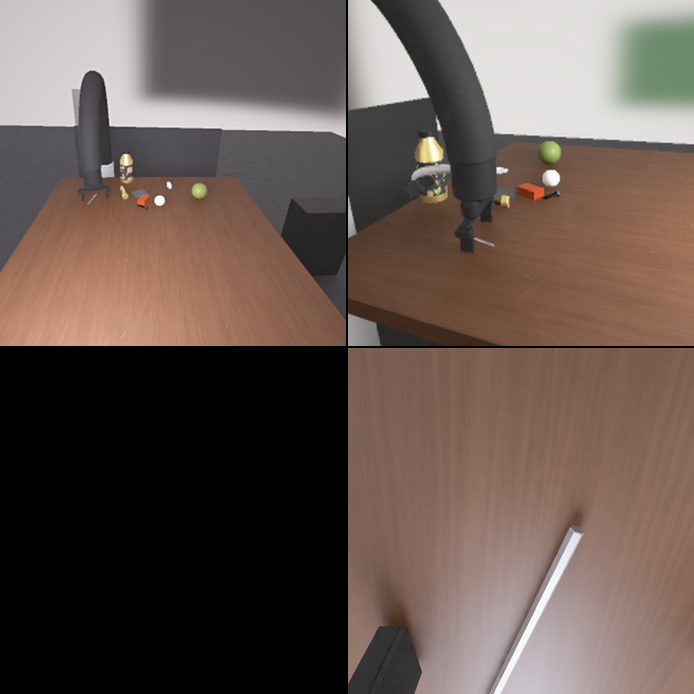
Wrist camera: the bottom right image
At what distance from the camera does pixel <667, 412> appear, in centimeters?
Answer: 7.3 centimeters
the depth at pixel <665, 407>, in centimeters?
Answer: 7.2 centimeters
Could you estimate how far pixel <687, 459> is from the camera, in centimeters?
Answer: 7.8 centimeters
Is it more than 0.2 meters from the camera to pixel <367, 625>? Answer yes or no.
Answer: No
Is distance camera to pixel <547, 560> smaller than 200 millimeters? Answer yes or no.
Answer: Yes
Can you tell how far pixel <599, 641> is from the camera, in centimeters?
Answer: 10.9 centimeters
